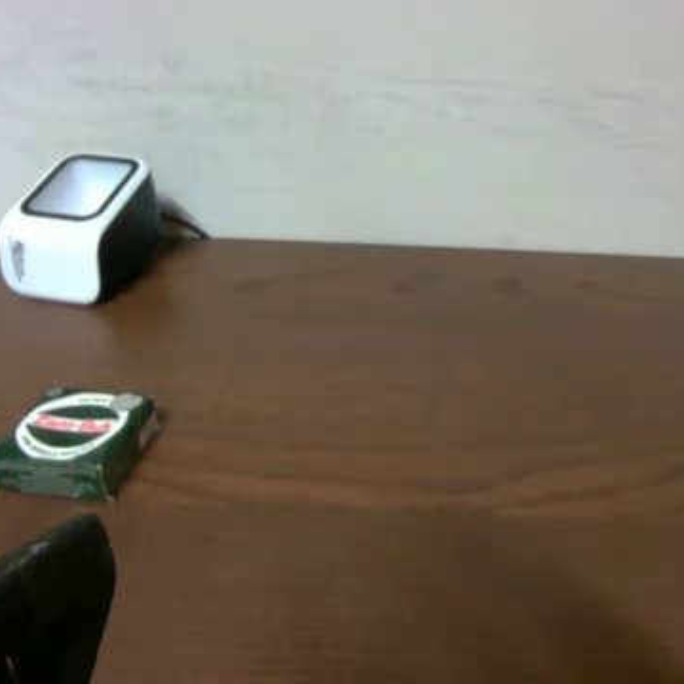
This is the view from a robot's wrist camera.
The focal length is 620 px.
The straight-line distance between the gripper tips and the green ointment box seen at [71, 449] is 28.1 centimetres.
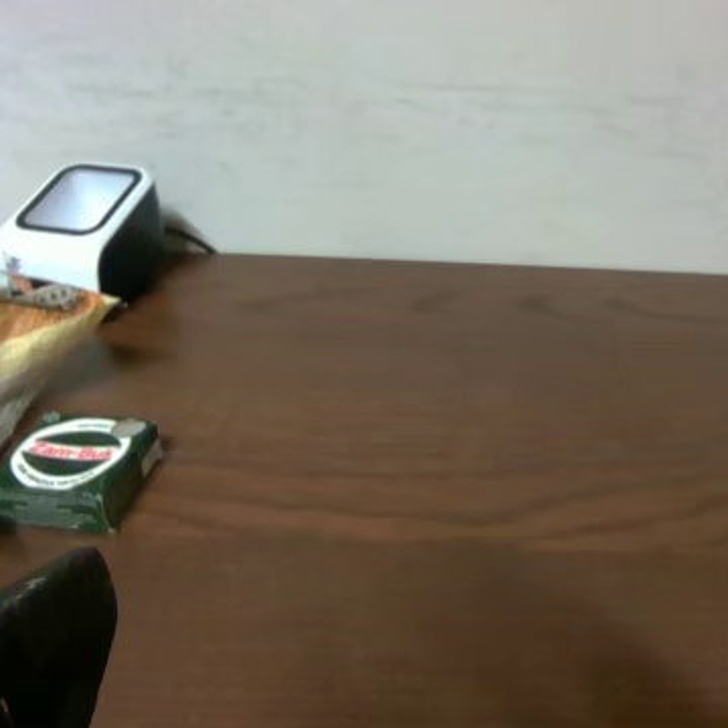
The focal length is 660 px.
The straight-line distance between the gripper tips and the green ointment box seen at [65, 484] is 28.0 centimetres.
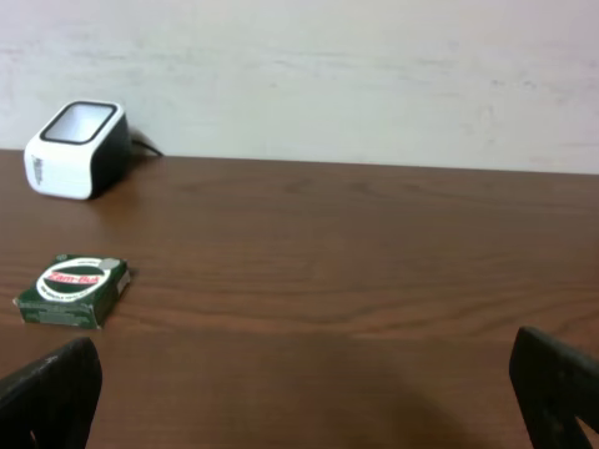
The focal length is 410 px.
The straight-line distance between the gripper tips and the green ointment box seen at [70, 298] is 27.9 centimetres.
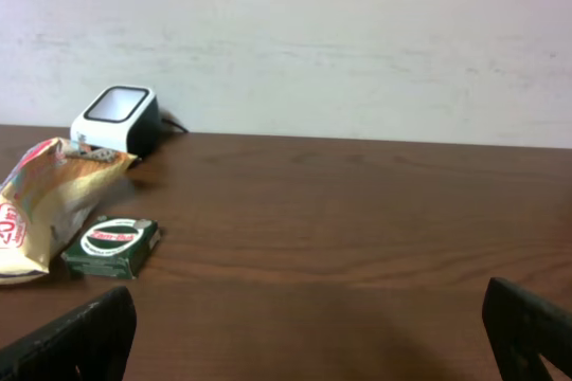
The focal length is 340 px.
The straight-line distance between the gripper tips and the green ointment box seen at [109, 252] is 28.1 centimetres.
